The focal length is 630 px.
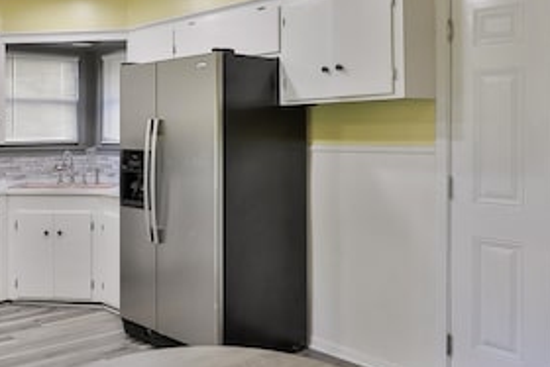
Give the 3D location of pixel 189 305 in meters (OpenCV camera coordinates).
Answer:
(-0.50, 0.69, 3.65)

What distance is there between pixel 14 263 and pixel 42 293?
0.30 meters

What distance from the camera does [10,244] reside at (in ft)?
14.8

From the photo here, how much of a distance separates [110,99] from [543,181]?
3412 mm

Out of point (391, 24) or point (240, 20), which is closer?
point (391, 24)

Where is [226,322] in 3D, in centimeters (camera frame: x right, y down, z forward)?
(-28, 75, 354)

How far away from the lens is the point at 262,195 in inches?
144

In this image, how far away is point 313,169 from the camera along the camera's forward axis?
391cm

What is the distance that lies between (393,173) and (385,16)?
0.86 meters

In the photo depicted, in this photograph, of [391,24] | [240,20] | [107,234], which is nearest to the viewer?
[391,24]

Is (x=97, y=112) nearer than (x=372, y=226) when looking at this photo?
No

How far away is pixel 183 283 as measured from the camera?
3.68 meters

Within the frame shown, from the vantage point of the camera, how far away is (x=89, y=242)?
4.57m

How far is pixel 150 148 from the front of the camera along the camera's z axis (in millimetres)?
3718

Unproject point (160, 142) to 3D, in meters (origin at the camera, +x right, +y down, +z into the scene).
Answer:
(-0.69, -0.25, 3.74)

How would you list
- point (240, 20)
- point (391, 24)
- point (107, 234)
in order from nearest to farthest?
1. point (391, 24)
2. point (240, 20)
3. point (107, 234)

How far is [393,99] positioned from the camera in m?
3.33

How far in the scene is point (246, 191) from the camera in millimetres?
3575

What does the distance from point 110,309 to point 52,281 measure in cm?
49

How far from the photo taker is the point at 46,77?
16.7 ft

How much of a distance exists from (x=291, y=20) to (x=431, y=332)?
5.89 feet

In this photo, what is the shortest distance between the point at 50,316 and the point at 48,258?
450 millimetres
